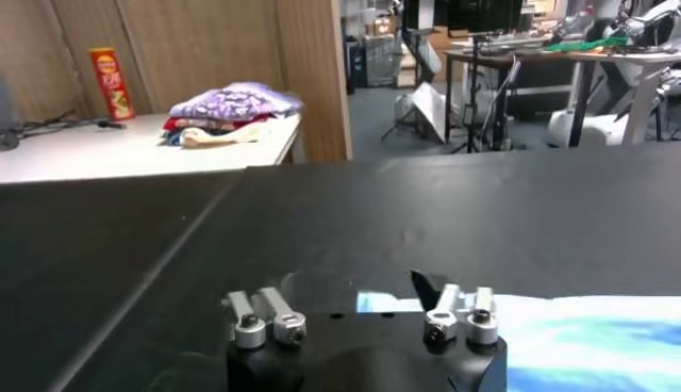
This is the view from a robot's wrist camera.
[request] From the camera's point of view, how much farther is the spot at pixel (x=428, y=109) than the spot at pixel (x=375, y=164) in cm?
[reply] It's 251.7 centimetres deeper.
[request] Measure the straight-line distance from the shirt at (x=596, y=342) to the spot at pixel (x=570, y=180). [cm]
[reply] It comes to 30.0 centimetres.
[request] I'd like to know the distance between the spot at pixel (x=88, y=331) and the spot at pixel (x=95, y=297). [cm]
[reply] Estimated: 4.5 centimetres.
